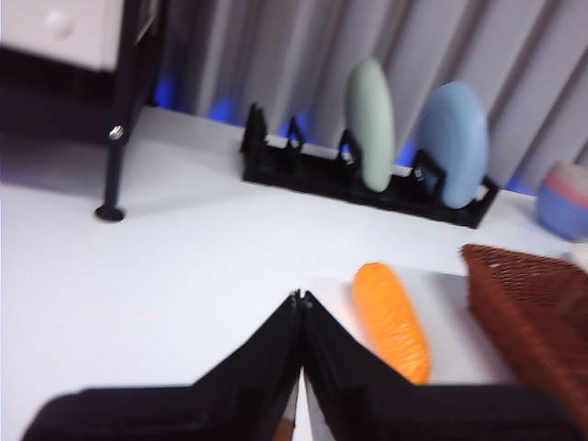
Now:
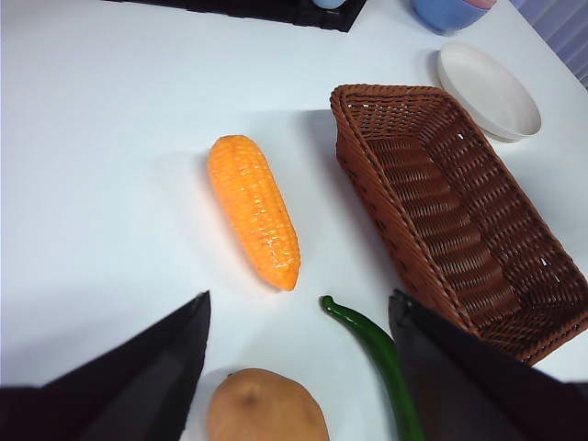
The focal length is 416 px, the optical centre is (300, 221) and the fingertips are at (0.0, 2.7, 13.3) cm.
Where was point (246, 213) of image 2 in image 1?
[382, 315]
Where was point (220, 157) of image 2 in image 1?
[363, 274]
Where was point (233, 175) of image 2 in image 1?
[374, 286]
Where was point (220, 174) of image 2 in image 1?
[362, 287]
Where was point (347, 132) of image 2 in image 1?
[478, 273]
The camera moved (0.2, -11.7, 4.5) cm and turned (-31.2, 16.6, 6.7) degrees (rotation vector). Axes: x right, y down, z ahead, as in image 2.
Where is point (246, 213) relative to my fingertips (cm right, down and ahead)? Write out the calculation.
Same point in image 1: (382, 315)
Lens distortion: small
Corrected for the turn = (382, 315) rotated by (31.2, -16.6, -6.7) degrees = (255, 78)
Shift in y = 78 - 213 = -135 px
Pixels from centre = 78 - 221 = -143 px
Depth = (focal length * move down - pixels from centre * move ahead) / shift = (416 * (-11.7) - (-143) * 4.5) / (-135) = (-4867.2 - (-643.5)) / (-135) = -4223.7 / (-135) = 31.3 cm
Right of the camera = (x - centre x) * depth / focal length = (246 - 300) * 31.3 / 416 = -4.1 cm
Down from the camera = (y - centre y) * depth / focal length = (213 - 221) * 31.3 / 416 = -0.6 cm
Offset = (right, down, depth) - fingertips = (-4.1, -0.6, 31.3) - (0.0, 2.7, 13.3) = (-4.1, -3.3, 18.0) cm
If I closed now, would that point be between the fingertips? no
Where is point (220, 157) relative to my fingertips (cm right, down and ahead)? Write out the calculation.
Same point in image 1: (363, 274)
Lens distortion: small
Corrected for the turn = (363, 274) rotated by (31.2, -16.6, -6.7) degrees = (231, 34)
Shift in y = 34 - 157 = -123 px
Pixels from centre = 34 - 221 = -187 px
Depth = (focal length * move down - pixels from centre * move ahead) / shift = (416 * (-11.7) - (-187) * 4.5) / (-123) = (-4867.2 - (-841.5)) / (-123) = -4025.7 / (-123) = 32.7 cm
Right of the camera = (x - centre x) * depth / focal length = (220 - 300) * 32.7 / 416 = -6.3 cm
Down from the camera = (y - centre y) * depth / focal length = (157 - 221) * 32.7 / 416 = -5.0 cm
Offset = (right, down, depth) - fingertips = (-6.3, -5.0, 32.7) - (0.0, 2.7, 13.3) = (-6.3, -7.7, 19.4) cm
If I closed now, would that point be between the fingertips? no
